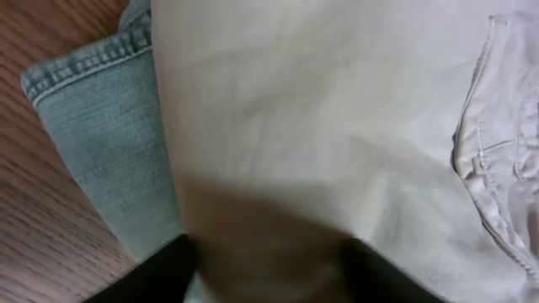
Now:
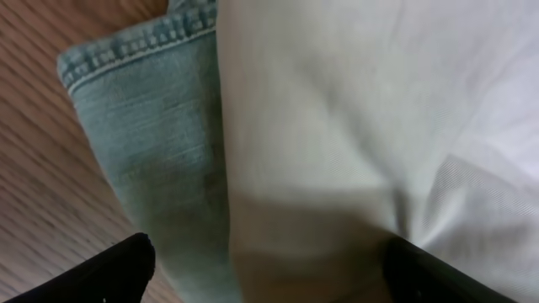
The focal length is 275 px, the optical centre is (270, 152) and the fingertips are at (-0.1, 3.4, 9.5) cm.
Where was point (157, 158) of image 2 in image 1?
[115, 157]
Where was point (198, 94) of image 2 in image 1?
[146, 100]
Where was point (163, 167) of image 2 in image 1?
[122, 163]
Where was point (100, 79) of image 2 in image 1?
[60, 92]
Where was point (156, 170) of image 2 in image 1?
[116, 167]
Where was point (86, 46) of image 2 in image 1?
[45, 65]
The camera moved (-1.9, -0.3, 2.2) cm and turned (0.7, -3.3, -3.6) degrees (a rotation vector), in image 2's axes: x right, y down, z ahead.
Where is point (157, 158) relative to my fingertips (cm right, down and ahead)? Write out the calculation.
Same point in image 1: (115, 157)
Lens distortion: small
Corrected for the turn = (115, 157) rotated by (-0.7, 3.3, 3.6) degrees = (135, 151)
Disparity in x = 135 - 157 = -22 px
Pixels from centre = 135 - 270 = -135 px
Depth = (focal length * move right - pixels from centre * move ahead) / disparity = (275 * (-1.9) - (-135) * 2.2) / (-22) = (-522.5 - (-297)) / (-22) = -225.5 / (-22) = 10.2 cm
Right of the camera = (x - centre x) * depth / focal length = (157 - 270) * 10.2 / 275 = -4.2 cm
Down from the camera = (y - centre y) * depth / focal length = (158 - 152) * 10.2 / 275 = 0.2 cm
From the fingertips = (right, down, depth) - fingertips = (-4.2, 0.2, 10.2) - (-0.1, 3.4, 9.5) = (-4.1, -3.2, 0.7) cm
Between the fingers? no
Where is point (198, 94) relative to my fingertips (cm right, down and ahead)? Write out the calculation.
Same point in image 1: (146, 100)
Lens distortion: small
Corrected for the turn = (146, 100) rotated by (-0.7, 3.3, 3.6) degrees = (168, 98)
Disparity in x = 168 - 198 = -30 px
Pixels from centre = 168 - 270 = -102 px
Depth = (focal length * move right - pixels from centre * move ahead) / disparity = (275 * (-1.9) - (-102) * 2.2) / (-30) = (-522.5 - (-224.4)) / (-30) = -298.1 / (-30) = 9.9 cm
Right of the camera = (x - centre x) * depth / focal length = (198 - 270) * 9.9 / 275 = -2.6 cm
Down from the camera = (y - centre y) * depth / focal length = (94 - 152) * 9.9 / 275 = -2.1 cm
From the fingertips = (right, down, depth) - fingertips = (-2.6, -2.1, 9.9) - (-0.1, 3.4, 9.5) = (-2.5, -5.5, 0.4) cm
Between the fingers? no
